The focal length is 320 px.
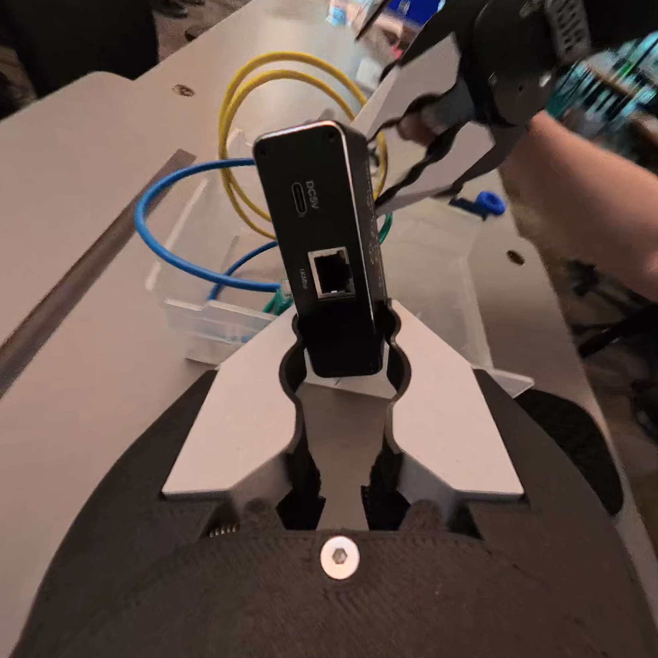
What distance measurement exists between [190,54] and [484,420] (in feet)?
2.861

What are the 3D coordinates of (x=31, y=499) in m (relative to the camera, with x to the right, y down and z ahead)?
(-0.179, 0.105, 0.210)

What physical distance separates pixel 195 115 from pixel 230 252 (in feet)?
0.927

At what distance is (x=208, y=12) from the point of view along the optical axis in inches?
103.04

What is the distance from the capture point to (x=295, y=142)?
90mm

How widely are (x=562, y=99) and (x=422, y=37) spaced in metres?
4.998

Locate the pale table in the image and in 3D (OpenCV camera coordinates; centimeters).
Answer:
(68, 238), at (-23.7, -8.3, 31.9)

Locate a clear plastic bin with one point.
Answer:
(214, 322)

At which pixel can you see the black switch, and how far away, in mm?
(319, 218), 99 mm

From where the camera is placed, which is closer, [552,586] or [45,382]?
[552,586]

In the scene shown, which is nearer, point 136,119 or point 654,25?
point 654,25

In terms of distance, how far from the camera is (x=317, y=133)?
0.087 metres

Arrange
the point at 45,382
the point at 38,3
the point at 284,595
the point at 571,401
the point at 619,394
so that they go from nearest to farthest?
the point at 284,595
the point at 45,382
the point at 571,401
the point at 38,3
the point at 619,394

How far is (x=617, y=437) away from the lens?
1.720ft

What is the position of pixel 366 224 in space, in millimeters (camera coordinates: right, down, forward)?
(13, -34, 105)

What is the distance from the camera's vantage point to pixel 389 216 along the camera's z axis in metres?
0.281

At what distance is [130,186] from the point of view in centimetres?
38.0

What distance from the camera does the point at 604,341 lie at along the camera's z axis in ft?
2.311

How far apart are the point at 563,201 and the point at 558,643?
15.63 inches

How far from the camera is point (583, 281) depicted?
1916 millimetres
